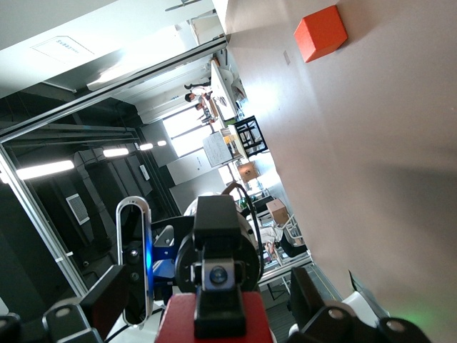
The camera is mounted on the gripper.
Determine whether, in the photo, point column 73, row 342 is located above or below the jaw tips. Below
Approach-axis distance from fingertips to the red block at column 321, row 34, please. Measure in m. 0.243 metres
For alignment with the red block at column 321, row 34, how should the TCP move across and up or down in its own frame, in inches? Right by 5.5 inches, up by 8.8 inches
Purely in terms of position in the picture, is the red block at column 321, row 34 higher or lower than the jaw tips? Higher
